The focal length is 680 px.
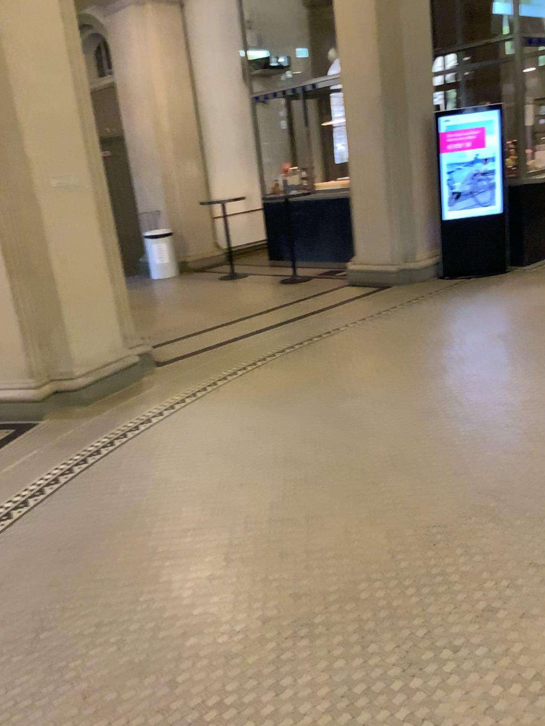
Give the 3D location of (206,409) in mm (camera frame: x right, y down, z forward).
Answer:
(-440, 309, 4556)

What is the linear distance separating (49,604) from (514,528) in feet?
6.11

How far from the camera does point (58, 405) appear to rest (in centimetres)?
493

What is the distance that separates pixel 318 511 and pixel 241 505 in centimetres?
38

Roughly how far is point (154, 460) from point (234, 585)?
138 centimetres

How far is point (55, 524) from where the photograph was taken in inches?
130

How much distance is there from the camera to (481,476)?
322 cm

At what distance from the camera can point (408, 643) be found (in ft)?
7.29

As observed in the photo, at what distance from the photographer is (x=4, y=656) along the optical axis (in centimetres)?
243

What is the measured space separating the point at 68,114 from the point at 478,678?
432 centimetres

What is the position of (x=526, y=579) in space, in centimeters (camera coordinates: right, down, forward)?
(90, 77, 245)

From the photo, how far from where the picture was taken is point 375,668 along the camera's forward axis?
2135mm

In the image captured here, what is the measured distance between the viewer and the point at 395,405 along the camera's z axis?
166 inches

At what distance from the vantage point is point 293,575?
105 inches

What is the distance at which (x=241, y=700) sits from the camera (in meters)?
2.09

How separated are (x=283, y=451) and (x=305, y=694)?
1789mm

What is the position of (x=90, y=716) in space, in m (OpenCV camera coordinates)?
(-0.55, 1.08, 2.11)

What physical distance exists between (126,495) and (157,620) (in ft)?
3.54
